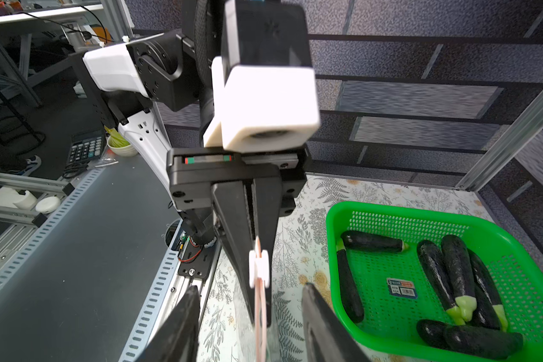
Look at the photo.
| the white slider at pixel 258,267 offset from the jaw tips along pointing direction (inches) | 1.0 |
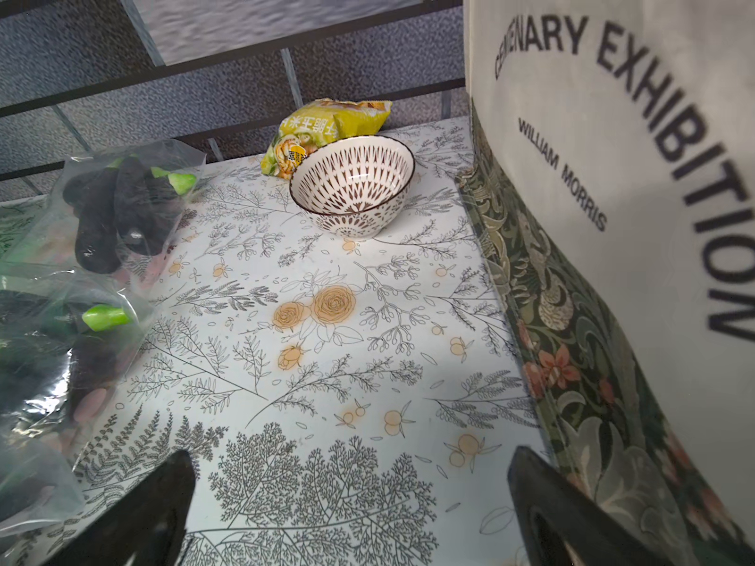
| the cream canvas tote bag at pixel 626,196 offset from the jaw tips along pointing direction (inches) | 2.1 |
